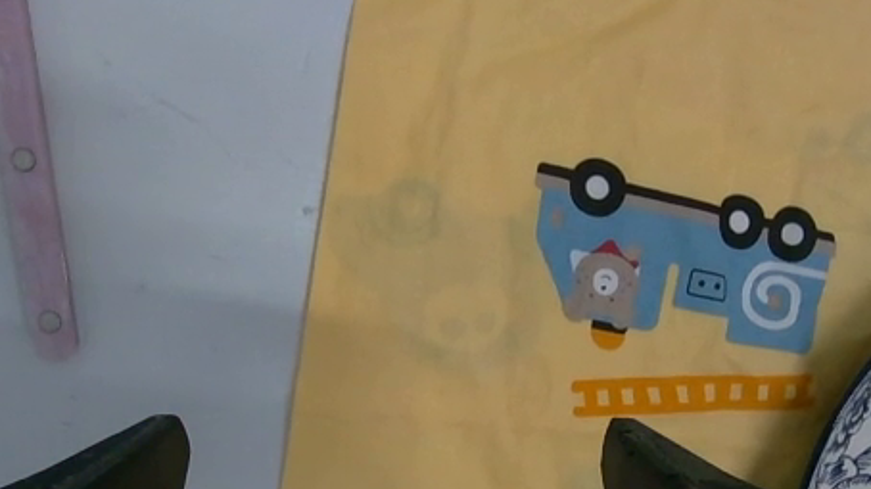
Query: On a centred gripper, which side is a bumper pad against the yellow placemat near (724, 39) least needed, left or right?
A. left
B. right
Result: A. left
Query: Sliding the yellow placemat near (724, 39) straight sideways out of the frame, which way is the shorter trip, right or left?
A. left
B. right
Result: B. right
